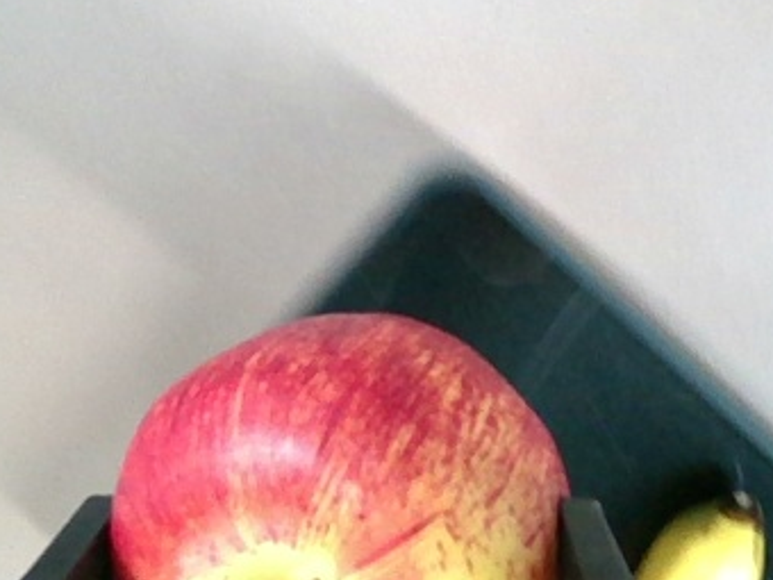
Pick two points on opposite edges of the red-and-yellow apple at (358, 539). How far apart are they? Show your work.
Physical size ~ 7.0 cm
Edge pixels: (112, 539), (555, 539)
Apparent size = 555 - 112 = 443 px
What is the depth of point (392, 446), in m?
0.12
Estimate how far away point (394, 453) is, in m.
0.12
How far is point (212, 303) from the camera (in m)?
0.36
